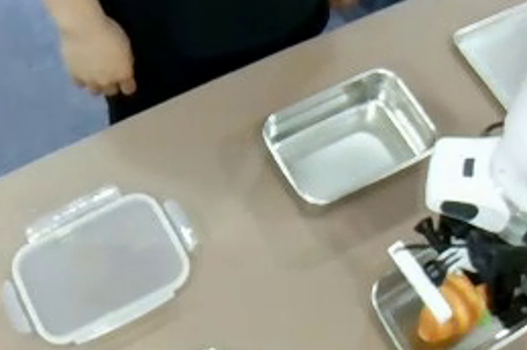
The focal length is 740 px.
Prompt: What's the minimum gripper opening that fits around the tray at pixel [363, 131], in metres? Leave out the unit.
Response: 0.121

Prompt: real length of the tray at pixel [363, 131], in metres? Leave out the unit.
Response: 0.184

